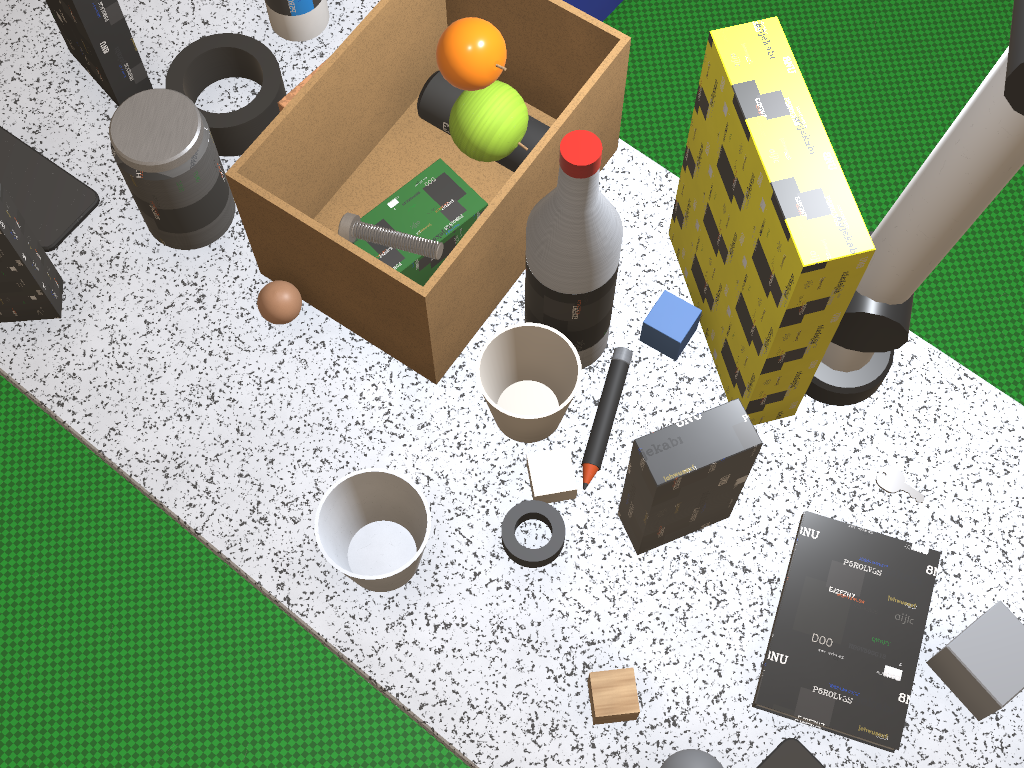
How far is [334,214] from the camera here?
1289 mm

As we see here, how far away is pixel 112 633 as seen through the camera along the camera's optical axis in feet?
6.804

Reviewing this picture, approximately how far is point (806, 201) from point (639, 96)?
5.126 feet

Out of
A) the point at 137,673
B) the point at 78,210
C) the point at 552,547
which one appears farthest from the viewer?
the point at 137,673

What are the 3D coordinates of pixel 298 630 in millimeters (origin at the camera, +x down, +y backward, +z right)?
(373, -2075, -323)

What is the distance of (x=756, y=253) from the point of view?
40.48 inches

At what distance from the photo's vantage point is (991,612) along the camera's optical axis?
3.535ft

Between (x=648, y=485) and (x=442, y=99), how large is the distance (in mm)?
460

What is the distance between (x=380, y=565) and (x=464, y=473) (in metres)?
0.109

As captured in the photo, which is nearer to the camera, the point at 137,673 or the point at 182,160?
the point at 182,160

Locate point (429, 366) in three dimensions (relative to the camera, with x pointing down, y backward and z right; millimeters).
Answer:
(-15, -1193, -72)

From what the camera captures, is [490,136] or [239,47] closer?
[490,136]

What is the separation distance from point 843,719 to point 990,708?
0.368ft

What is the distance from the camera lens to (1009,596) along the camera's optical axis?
1144 millimetres

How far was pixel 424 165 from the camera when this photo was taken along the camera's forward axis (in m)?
1.311

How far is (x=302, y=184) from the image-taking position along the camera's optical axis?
122.8 centimetres

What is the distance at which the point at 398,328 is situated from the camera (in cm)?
116.2

